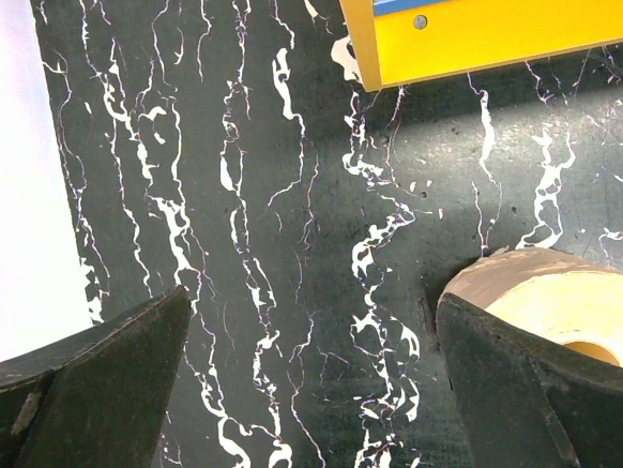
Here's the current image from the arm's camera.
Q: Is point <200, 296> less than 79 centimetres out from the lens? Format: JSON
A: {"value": true}
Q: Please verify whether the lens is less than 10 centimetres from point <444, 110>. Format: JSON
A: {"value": false}
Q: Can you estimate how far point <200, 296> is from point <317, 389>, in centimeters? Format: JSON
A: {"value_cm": 12.4}
